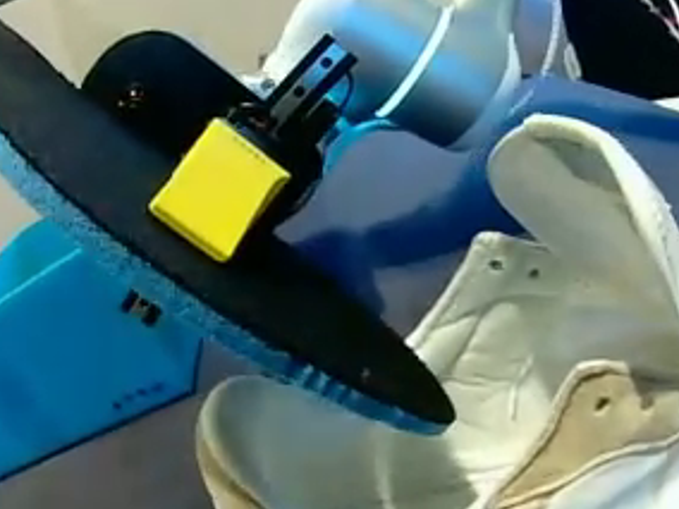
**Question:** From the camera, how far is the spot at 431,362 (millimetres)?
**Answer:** 179 millimetres

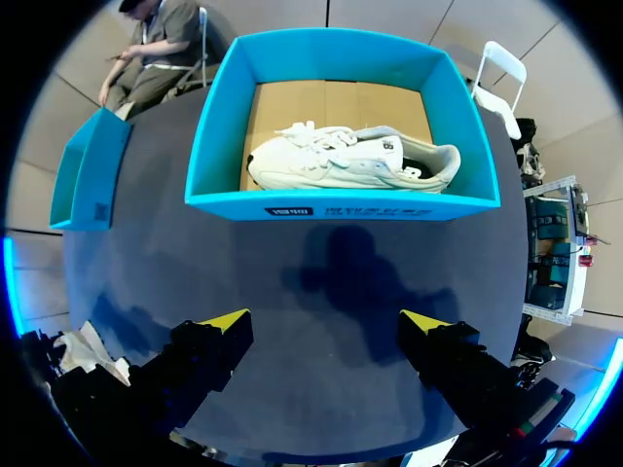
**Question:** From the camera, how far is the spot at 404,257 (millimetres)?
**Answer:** 321 millimetres

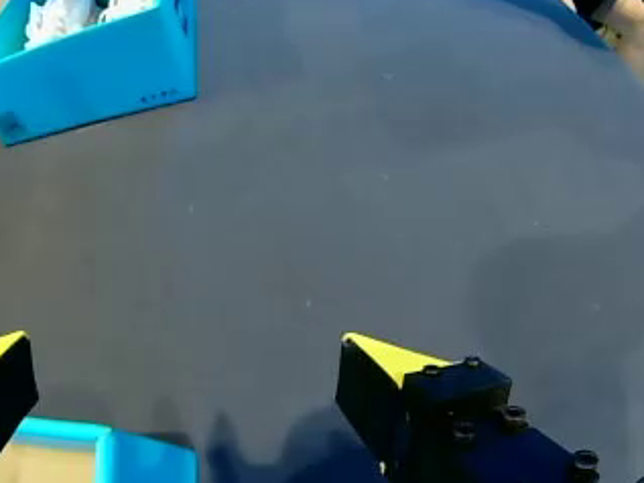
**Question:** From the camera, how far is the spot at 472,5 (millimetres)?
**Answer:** 579 millimetres

